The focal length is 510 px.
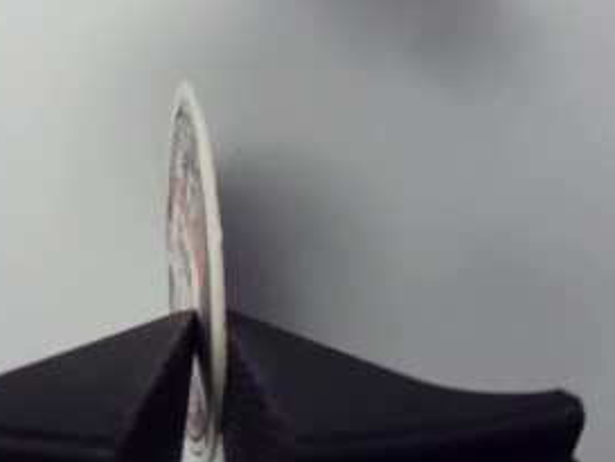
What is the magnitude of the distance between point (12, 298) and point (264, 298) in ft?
0.432

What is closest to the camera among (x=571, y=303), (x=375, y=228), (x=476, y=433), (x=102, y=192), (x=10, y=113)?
(x=476, y=433)

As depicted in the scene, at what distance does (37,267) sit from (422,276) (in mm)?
164

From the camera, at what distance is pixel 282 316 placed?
165 millimetres

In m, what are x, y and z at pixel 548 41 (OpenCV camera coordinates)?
(0.077, -0.055, 0.138)

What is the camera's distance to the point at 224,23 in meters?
0.177

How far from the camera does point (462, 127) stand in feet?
0.483

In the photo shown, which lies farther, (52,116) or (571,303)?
(52,116)

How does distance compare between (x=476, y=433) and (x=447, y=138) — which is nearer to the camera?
(x=476, y=433)

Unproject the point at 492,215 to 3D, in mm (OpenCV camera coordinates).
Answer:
(55, -4, 143)

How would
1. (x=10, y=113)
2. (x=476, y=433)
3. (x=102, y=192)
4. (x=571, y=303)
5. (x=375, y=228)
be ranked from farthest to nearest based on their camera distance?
(x=10, y=113)
(x=102, y=192)
(x=375, y=228)
(x=571, y=303)
(x=476, y=433)

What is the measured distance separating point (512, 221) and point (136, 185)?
13.5 centimetres

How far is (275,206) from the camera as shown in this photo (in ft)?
0.547

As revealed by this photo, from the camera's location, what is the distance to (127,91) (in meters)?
0.192

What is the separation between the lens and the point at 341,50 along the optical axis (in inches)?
6.36

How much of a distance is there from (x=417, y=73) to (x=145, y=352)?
11.6cm

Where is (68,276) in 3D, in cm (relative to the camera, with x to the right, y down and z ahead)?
(-9.9, 2.0, 19.8)

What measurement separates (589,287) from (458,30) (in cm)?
8.6

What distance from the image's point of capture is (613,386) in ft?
0.417

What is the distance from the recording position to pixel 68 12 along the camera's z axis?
209 mm

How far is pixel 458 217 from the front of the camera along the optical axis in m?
0.147

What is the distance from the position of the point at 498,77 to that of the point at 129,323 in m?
0.156

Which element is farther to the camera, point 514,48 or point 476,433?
point 514,48
